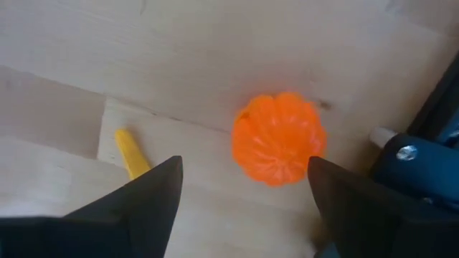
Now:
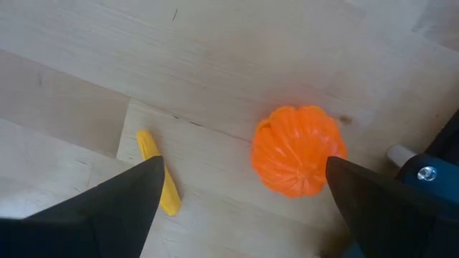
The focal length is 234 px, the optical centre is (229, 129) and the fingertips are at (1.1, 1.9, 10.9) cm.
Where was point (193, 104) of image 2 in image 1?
[170, 99]
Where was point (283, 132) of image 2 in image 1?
[261, 121]
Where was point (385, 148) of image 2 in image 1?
[367, 131]
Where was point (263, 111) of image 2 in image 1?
[241, 101]
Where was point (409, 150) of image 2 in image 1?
[390, 131]
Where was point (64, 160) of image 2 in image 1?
[46, 166]
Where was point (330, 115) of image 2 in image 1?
[309, 100]
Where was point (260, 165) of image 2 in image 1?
[240, 156]
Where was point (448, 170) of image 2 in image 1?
[428, 148]
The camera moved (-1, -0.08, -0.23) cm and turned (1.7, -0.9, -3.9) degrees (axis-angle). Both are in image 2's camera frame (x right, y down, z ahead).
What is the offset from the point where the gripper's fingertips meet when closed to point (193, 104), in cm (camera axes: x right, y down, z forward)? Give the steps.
Same point in image 1: (170, 99)
Lens distortion: small
Corrected for the turn = (170, 99) rotated by (-1.7, 0.9, 3.9) degrees = (176, 102)
Disparity in x = 176 - 193 = -17 px
Pixels from centre = 176 - 229 = -53 px
Depth = (focal length * move right - pixels from centre * move ahead) / disparity = (234 * (-1) - (-53) * (-0.23)) / (-17) = (-234 - 12.19) / (-17) = -246.19 / (-17) = 14.5 cm
Right of the camera = (x - centre x) * depth / focal length = (193 - 229) * 14.5 / 234 = -2.2 cm
Down from the camera = (y - centre y) * depth / focal length = (104 - 129) * 14.5 / 234 = -1.5 cm
Offset = (right, down, depth) - fingertips = (-2.2, -1.5, 14.5) - (1.1, 1.9, 10.9) = (-3.3, -3.4, 3.6) cm
Between the fingers? no
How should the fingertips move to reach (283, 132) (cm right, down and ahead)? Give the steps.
Same point in image 1: (261, 121)
Lens distortion: small
Corrected for the turn = (261, 121) rotated by (-1.7, 0.9, 3.9) degrees = (265, 130)
Disparity in x = 265 - 283 = -18 px
Pixels from centre = 265 - 229 = 36 px
Depth = (focal length * move right - pixels from centre * move ahead) / disparity = (234 * (-1) - 36 * (-0.23)) / (-18) = (-234 - (-8.28)) / (-18) = -225.72 / (-18) = 12.5 cm
Right of the camera = (x - centre x) * depth / focal length = (283 - 229) * 12.5 / 234 = 2.9 cm
Down from the camera = (y - centre y) * depth / focal length = (132 - 129) * 12.5 / 234 = 0.2 cm
Offset = (right, down, depth) - fingertips = (2.9, 0.2, 12.5) - (1.1, 1.9, 10.9) = (1.8, -1.7, 1.6) cm
Between the fingers? no
